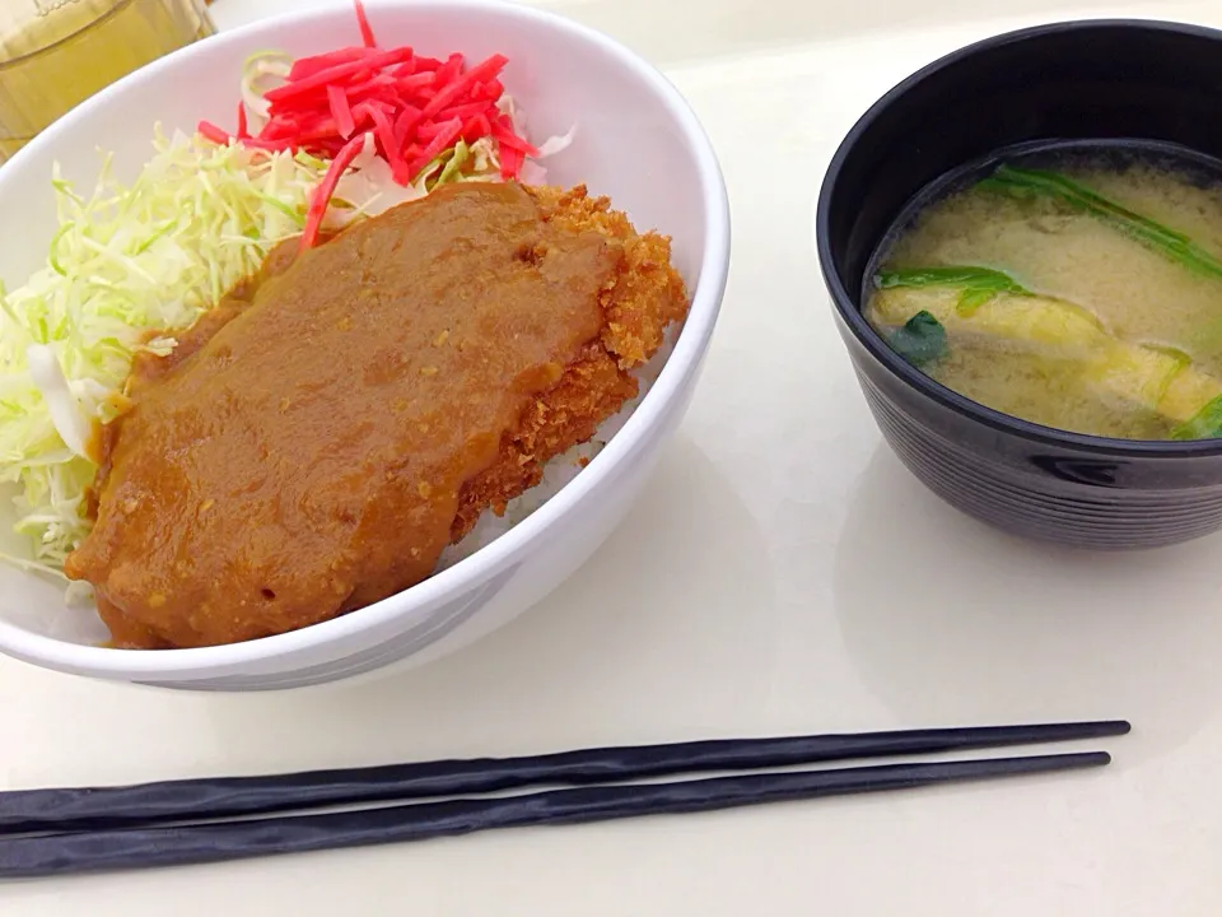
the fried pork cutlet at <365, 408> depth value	278 mm
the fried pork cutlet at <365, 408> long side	130 mm
